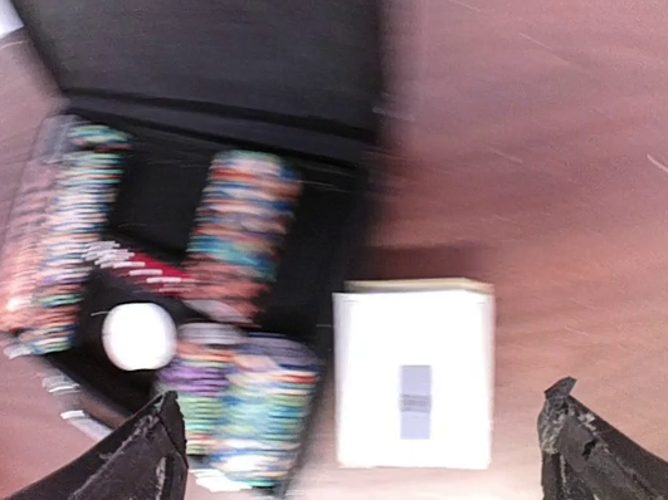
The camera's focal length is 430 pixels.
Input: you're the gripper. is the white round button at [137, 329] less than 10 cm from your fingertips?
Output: no
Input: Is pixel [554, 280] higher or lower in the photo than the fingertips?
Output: Pixel [554, 280] is higher in the photo.
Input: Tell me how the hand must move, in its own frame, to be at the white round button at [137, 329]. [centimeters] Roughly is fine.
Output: It's 15 cm left, 10 cm down and 14 cm forward.
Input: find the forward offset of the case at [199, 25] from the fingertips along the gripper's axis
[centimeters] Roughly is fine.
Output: Roughly 16 cm.
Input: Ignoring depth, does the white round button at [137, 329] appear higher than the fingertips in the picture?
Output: Yes.
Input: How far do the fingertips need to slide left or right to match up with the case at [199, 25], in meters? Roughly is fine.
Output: Probably 0.08 m left.
